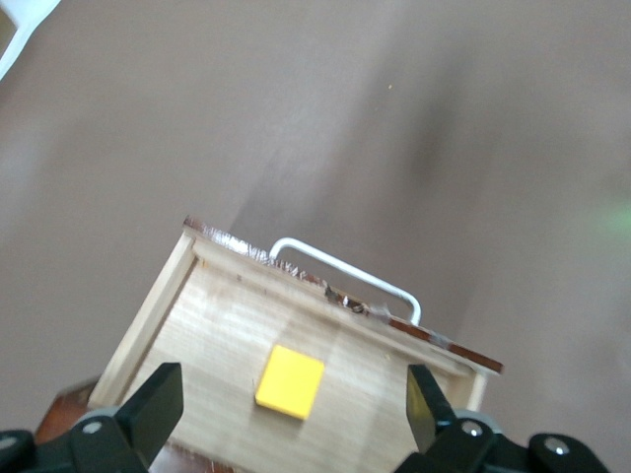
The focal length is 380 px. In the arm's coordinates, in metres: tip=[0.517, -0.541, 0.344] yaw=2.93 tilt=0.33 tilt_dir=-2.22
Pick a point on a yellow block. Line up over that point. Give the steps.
Yellow block: at (290, 381)
Where the gripper would land: (279, 353)
Error right in the picture ≈ 0.010 m
Error up in the picture ≈ -0.024 m
Picture right, in the arm's axes = (cos(yaw), sin(yaw)) = (cos(2.93), sin(2.93)) = (-0.978, 0.210)
Picture up, in the arm's axes = (-sin(yaw), cos(yaw)) = (-0.210, -0.978)
Move = error right × picture right + error up × picture up = 0.010 × (-0.978, 0.210) + (-0.024) × (-0.210, -0.978) = (-0.005, 0.026) m
Target = tip + move = (0.517, -0.541) + (-0.005, 0.026) = (0.512, -0.515) m
Distance to move = √((-0.005)² + 0.026²) = 0.026 m
Already lined up (within 0.02 m)? 0.026 ≥ 0.02, so no
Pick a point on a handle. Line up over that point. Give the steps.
Handle: at (294, 243)
Where the gripper would land: (279, 353)
Error right in the picture ≈ 0.027 m
Error up in the picture ≈ 0.136 m
Picture right, in the arm's axes = (cos(yaw), sin(yaw)) = (cos(2.93), sin(2.93)) = (-0.978, 0.210)
Picture up, in the arm's axes = (-sin(yaw), cos(yaw)) = (-0.210, -0.978)
Move = error right × picture right + error up × picture up = 0.027 × (-0.978, 0.210) + 0.136 × (-0.210, -0.978) = (-0.055, -0.127) m
Target = tip + move = (0.517, -0.541) + (-0.055, -0.127) = (0.462, -0.668) m
Distance to move = √((-0.055)² + (-0.127)²) = 0.138 m
Already lined up (within 0.02 m)? 0.138 ≥ 0.02, so no
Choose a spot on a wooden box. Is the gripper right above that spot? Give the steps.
Wooden box: at (222, 303)
Where the gripper would land: (279, 353)
Error right in the picture ≈ -0.056 m
Error up in the picture ≈ 0.048 m
Picture right, in the arm's axes = (cos(yaw), sin(yaw)) = (cos(2.93), sin(2.93)) = (-0.978, 0.210)
Picture up, in the arm's axes = (-sin(yaw), cos(yaw)) = (-0.210, -0.978)
Move = error right × picture right + error up × picture up = -0.056 × (-0.978, 0.210) + 0.048 × (-0.210, -0.978) = (0.045, -0.059) m
Target = tip + move = (0.517, -0.541) + (0.045, -0.059) = (0.562, -0.600) m
Distance to move = √(0.045² + (-0.059)²) = 0.074 m
Lined up (within 0.02 m)? 0.074 ≥ 0.02, so no
